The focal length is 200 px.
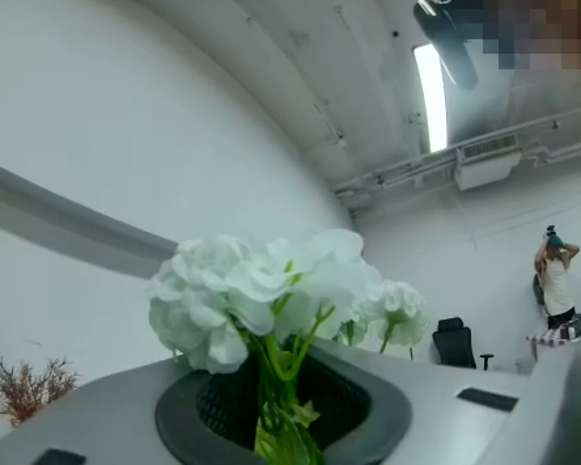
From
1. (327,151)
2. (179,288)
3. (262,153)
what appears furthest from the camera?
(327,151)

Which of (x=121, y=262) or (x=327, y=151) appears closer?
(x=121, y=262)

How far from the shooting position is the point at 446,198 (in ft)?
8.769

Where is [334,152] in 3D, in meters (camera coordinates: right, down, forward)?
(0.529, -0.956, 2.273)

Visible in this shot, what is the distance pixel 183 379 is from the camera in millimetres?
57

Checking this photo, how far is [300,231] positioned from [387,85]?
1.737 meters

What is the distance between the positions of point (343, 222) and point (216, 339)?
116.94 inches

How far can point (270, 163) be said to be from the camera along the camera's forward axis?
61.97 inches

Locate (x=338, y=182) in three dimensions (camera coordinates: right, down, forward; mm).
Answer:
(685, -714, 2771)

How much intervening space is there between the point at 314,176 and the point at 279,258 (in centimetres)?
241.9

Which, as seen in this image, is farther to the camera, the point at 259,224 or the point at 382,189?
the point at 382,189

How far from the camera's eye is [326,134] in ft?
6.761

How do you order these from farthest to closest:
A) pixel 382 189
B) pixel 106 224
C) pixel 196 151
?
pixel 382 189, pixel 196 151, pixel 106 224

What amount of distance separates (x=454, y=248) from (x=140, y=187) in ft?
11.233

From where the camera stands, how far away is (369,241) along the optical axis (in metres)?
3.186

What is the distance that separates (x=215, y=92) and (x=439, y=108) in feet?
6.198

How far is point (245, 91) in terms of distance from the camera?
158.5 cm

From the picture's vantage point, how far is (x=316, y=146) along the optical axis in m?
2.180

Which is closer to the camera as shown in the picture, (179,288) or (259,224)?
(179,288)

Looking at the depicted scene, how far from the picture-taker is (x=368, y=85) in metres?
1.683

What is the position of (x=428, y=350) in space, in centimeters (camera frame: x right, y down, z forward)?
(184.5, 151.1, 207.5)

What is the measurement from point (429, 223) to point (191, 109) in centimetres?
326.3

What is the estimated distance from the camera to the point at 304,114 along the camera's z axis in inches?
73.17
